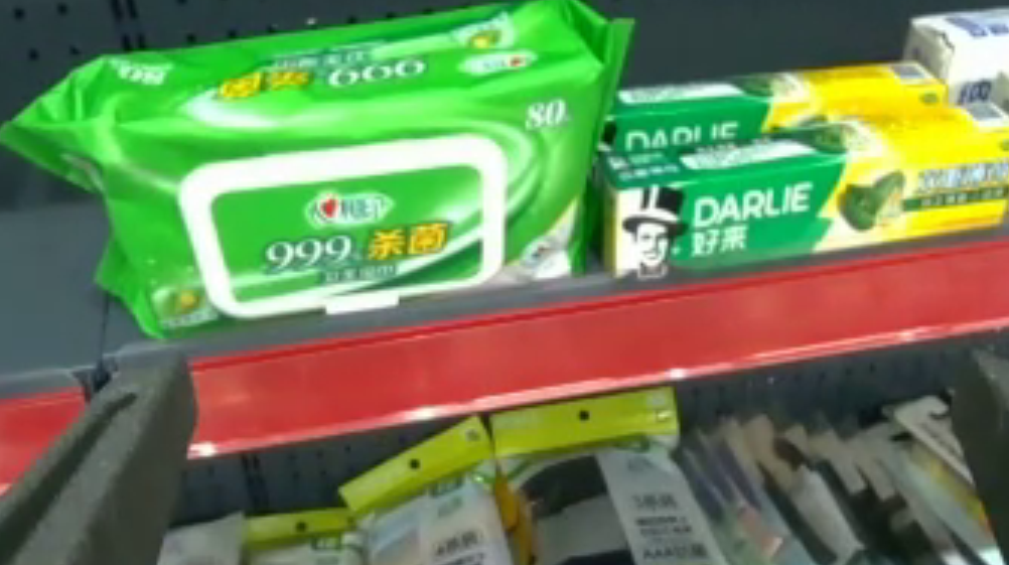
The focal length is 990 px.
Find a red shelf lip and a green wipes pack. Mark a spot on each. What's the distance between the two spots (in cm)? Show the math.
Red shelf lip: pixel (895, 297), depth ≈ 46.4 cm
Green wipes pack: pixel (336, 167), depth ≈ 35.3 cm
Difference across the image ≈ 24.6 cm
Depth difference = 46.4 - 35.3 = 11.1 cm
Distance = sqrt(difference across the image^2 + depth difference^2) = sqrt(24.6^2 + 11.1^2) = 27.0 cm
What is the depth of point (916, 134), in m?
0.429
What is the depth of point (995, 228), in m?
0.457
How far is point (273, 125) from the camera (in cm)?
34.2
